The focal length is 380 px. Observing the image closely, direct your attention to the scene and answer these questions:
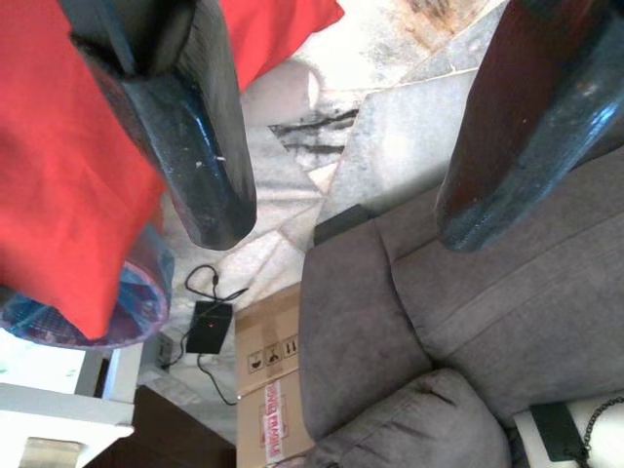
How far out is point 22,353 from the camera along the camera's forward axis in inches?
39.48

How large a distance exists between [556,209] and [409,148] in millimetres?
318

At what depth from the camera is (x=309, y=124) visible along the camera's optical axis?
0.73 m

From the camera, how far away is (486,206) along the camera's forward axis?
0.08 metres

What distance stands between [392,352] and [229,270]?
0.51 meters

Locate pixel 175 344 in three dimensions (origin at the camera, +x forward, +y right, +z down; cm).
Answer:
(117.6, -42.9, 32.6)

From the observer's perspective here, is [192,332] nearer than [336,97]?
No

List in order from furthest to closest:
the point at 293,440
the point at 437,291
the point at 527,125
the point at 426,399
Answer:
the point at 293,440 → the point at 437,291 → the point at 426,399 → the point at 527,125

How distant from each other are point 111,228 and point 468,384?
1.691 ft

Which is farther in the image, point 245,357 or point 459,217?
point 245,357

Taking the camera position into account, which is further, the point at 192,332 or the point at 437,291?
the point at 192,332

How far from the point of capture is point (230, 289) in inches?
40.82

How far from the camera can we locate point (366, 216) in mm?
858

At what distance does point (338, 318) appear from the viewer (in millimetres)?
702

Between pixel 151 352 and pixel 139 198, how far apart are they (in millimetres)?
826

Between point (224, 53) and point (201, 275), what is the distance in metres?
0.96

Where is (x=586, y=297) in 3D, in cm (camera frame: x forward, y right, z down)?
(52.3, 37.6, 8.1)

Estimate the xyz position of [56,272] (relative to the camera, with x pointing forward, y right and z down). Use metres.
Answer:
(0.312, -0.212, 0.028)

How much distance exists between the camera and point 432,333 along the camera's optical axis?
0.59 m

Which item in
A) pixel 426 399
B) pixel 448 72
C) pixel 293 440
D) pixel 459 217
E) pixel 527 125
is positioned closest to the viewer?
pixel 527 125

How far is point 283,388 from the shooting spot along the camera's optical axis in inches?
35.38

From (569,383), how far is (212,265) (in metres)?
0.78

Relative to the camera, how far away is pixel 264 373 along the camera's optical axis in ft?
3.10
